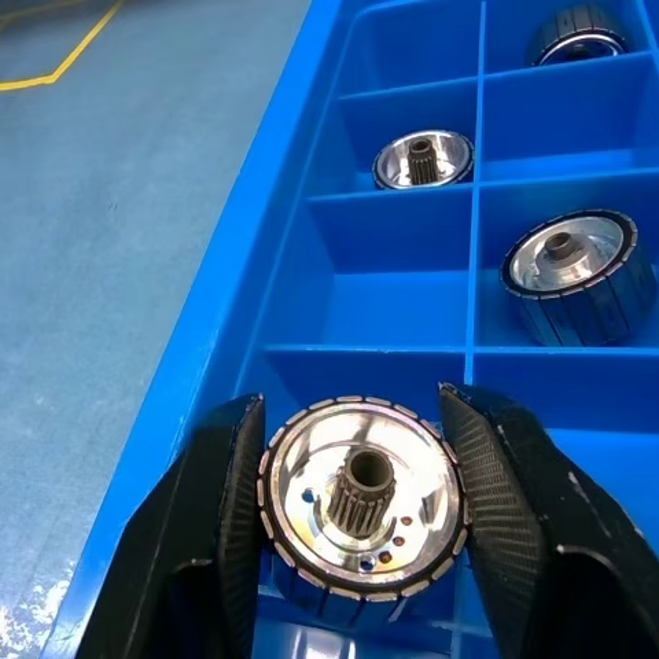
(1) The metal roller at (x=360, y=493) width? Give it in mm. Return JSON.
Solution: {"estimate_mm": 34}
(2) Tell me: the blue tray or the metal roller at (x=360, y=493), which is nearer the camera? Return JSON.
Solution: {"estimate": "metal roller"}
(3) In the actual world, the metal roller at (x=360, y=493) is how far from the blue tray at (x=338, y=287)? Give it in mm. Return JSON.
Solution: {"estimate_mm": 110}
